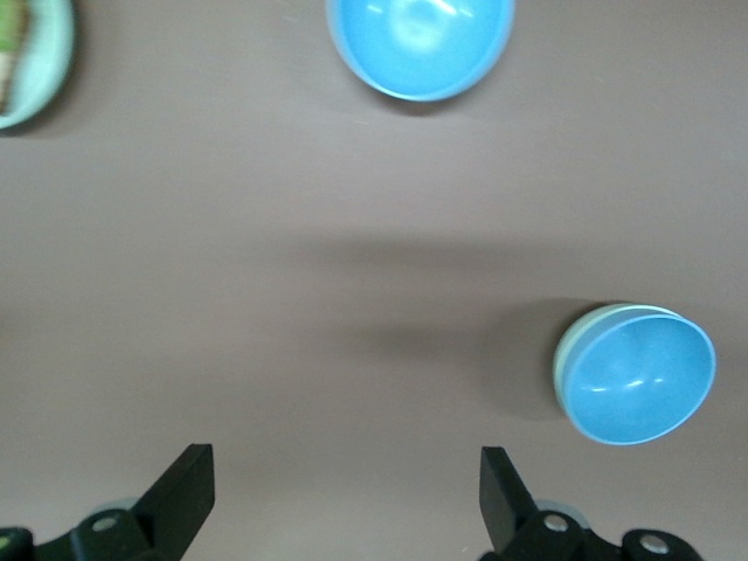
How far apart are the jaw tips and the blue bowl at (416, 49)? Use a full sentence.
The straight-line distance between the gripper tips and the blue bowl at (416, 49) is 0.349 m.
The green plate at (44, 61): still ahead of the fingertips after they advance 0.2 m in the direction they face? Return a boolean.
True
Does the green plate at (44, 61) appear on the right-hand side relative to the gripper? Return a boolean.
False
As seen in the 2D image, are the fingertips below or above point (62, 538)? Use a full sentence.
In the 2D image, the fingertips are above point (62, 538).
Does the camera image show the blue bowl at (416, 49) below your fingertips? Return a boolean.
False.
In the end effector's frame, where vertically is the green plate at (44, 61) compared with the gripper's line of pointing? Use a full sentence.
Aligning the fingers with the green plate at (44, 61), as seen in the wrist camera, takes a vertical move of 0.238 m up.
